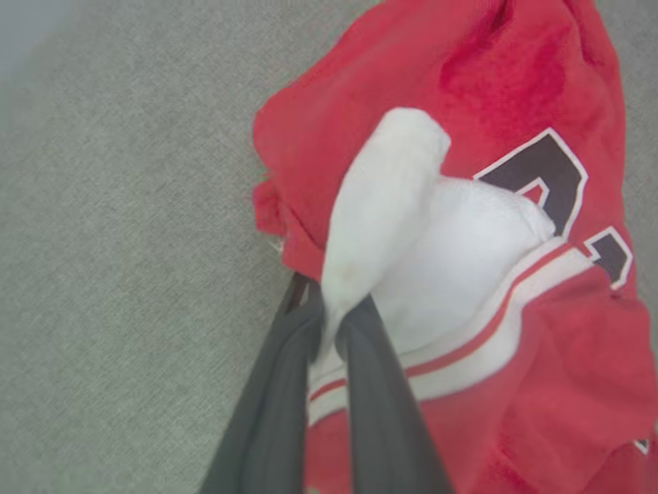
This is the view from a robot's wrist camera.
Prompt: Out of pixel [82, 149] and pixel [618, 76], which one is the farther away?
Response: pixel [82, 149]

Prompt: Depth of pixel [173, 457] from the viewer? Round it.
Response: about 19cm

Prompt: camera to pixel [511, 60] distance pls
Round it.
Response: about 17cm

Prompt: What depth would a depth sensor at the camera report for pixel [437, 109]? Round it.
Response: about 17cm

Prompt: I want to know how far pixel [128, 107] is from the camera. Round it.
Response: about 20cm

